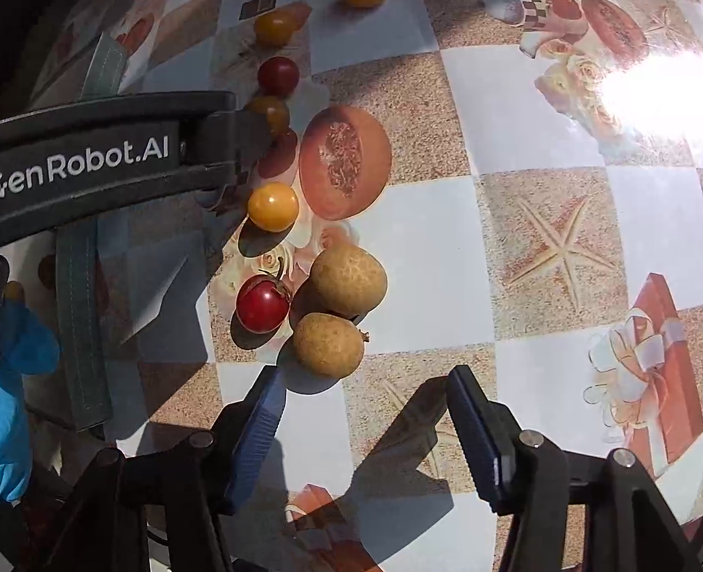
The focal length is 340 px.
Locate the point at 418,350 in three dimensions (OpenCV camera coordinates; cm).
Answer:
(2.6, 2.5, 13.0)

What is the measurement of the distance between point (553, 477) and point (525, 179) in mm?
109

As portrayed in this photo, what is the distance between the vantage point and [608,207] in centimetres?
10.9

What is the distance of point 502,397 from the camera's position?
12.1cm

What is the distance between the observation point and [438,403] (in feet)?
0.417

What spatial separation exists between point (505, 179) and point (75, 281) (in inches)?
9.58

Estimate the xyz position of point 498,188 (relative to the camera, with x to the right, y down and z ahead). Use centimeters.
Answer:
(5.8, -3.9, 12.2)

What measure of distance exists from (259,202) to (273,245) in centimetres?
2.3

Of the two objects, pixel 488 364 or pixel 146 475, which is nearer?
pixel 146 475

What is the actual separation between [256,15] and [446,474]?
26.8cm

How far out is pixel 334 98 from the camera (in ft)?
0.459

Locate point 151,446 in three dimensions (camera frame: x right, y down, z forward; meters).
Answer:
(-0.127, 0.100, 0.169)

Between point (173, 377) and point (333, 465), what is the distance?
97mm

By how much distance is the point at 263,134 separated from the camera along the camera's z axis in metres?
0.116

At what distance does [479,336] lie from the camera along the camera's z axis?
0.406 feet

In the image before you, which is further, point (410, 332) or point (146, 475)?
point (410, 332)

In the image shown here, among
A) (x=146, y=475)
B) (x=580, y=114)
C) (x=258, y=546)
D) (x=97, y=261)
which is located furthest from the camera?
(x=97, y=261)

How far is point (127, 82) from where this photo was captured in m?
0.183

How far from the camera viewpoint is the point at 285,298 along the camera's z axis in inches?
5.24

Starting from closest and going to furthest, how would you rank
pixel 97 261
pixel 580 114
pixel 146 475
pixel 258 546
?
pixel 146 475 → pixel 580 114 → pixel 258 546 → pixel 97 261

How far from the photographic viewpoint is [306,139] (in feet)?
0.470

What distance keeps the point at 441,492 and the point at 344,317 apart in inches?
3.49

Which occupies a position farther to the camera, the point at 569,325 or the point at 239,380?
the point at 239,380
